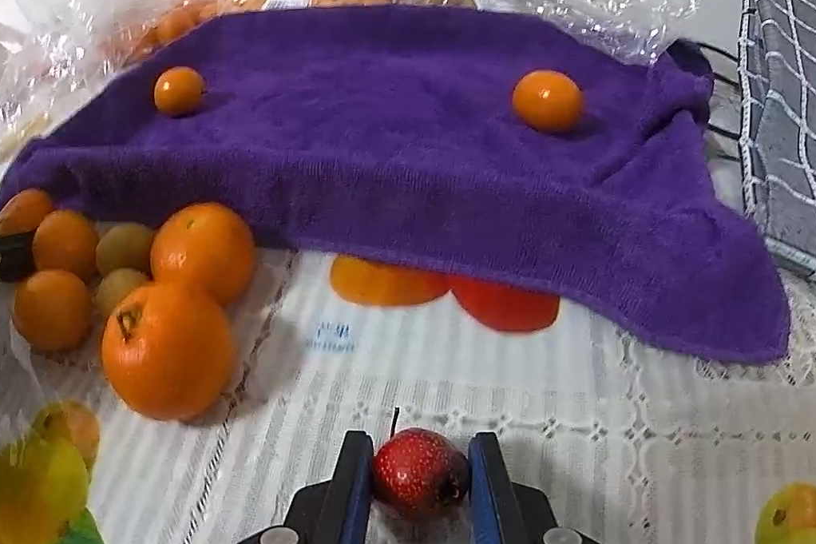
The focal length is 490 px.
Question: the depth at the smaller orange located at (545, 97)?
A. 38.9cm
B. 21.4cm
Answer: B.

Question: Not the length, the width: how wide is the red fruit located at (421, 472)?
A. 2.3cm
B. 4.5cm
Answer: A.

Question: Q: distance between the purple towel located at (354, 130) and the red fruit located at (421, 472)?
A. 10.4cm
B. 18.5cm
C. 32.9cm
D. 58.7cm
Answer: B.

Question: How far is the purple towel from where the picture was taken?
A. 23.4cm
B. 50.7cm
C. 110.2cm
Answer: A.

